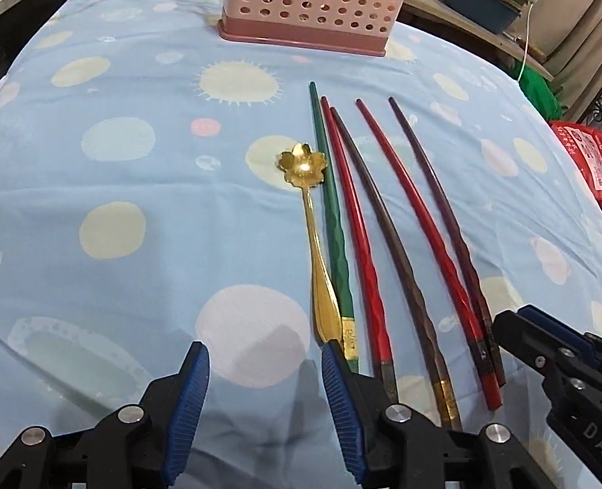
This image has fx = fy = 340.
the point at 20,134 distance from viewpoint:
16.9 cm
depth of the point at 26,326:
11.3 cm
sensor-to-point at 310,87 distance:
25.8 cm
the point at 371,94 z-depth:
27.6 cm
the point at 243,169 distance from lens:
19.2 cm
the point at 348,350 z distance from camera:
14.4 cm
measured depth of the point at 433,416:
13.8 cm
